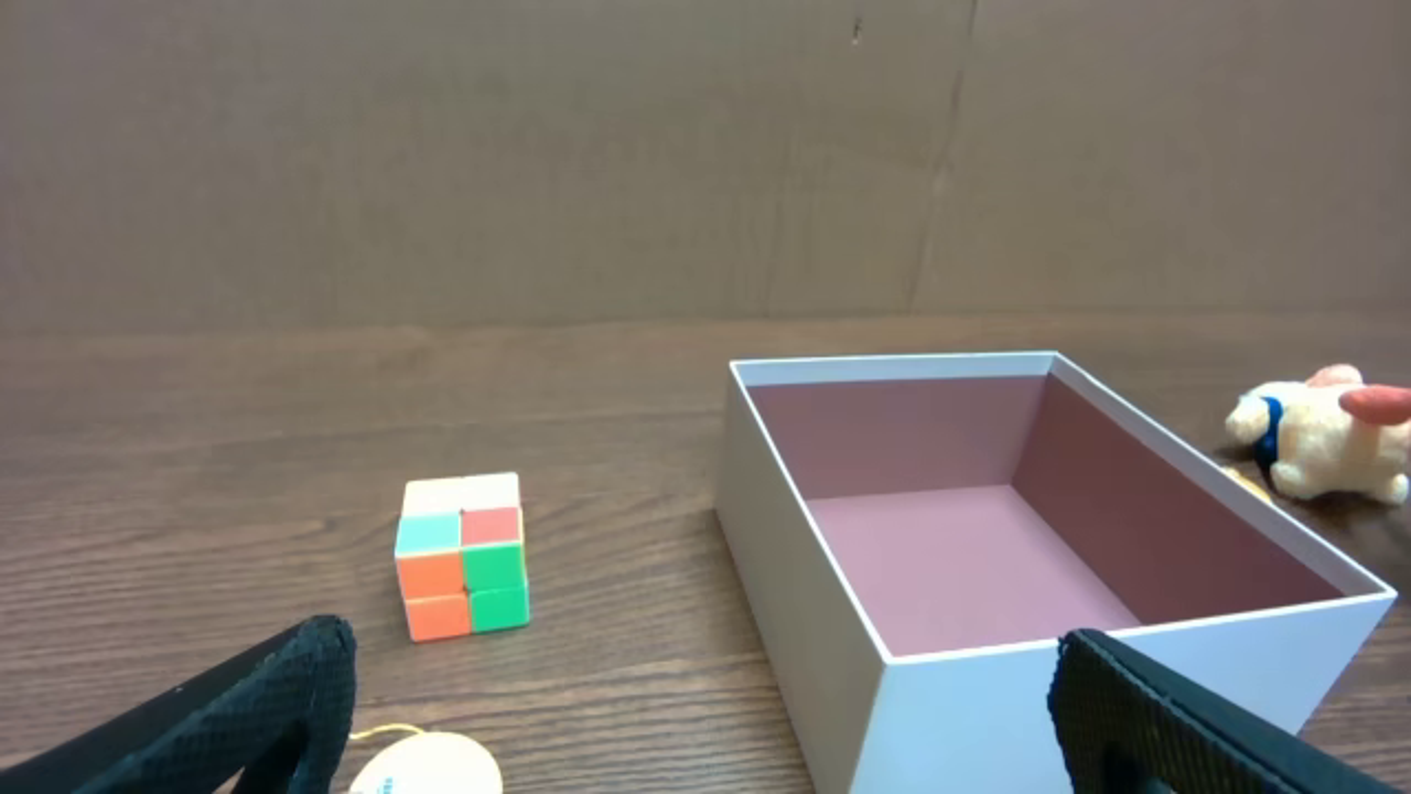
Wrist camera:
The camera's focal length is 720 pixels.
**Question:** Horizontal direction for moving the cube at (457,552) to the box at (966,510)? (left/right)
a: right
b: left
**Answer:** a

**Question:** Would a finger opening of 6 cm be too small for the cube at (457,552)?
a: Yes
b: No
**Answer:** b

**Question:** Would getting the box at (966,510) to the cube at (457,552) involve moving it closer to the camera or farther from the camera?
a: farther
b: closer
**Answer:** b

